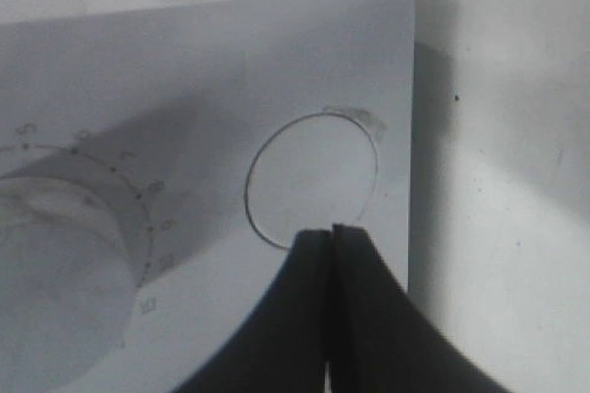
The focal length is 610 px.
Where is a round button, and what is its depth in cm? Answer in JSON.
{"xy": [310, 181], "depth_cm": 14.9}
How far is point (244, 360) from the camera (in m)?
0.073
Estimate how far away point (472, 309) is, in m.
0.178
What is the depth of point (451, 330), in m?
0.188
